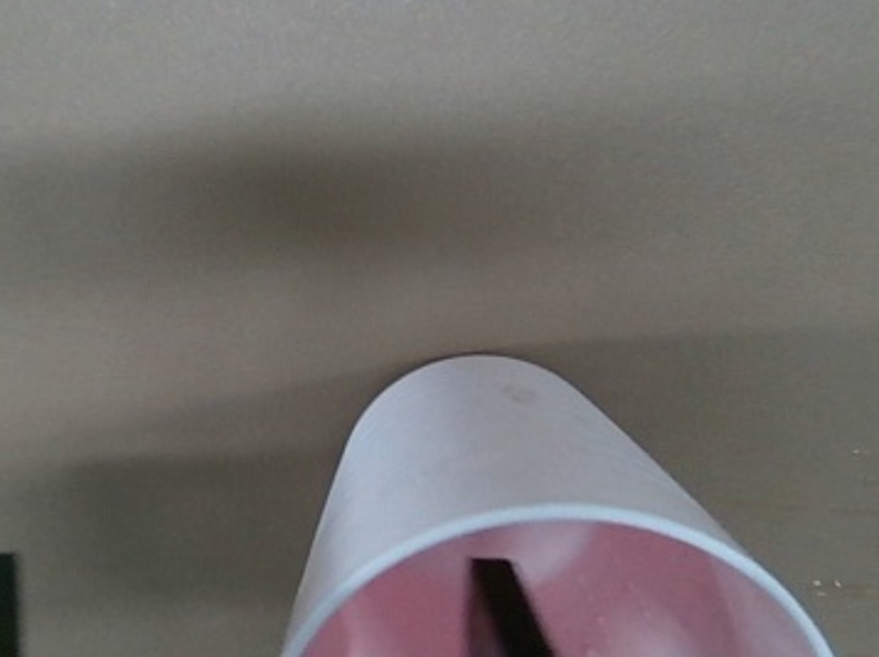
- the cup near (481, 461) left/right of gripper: Right.
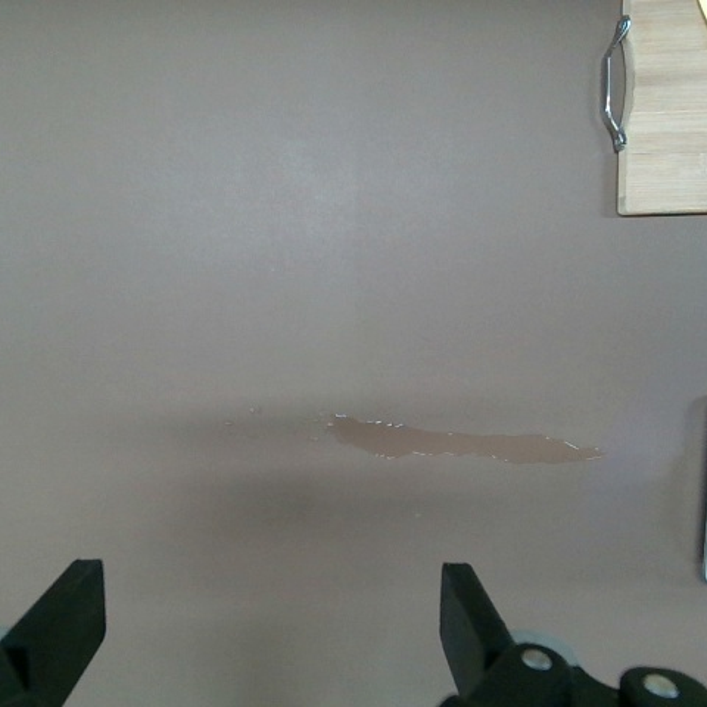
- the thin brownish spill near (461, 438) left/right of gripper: Right.
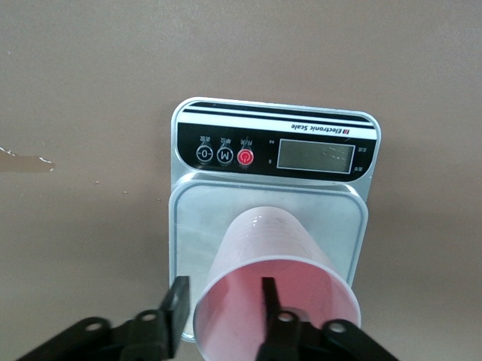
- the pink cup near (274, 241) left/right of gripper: Right.
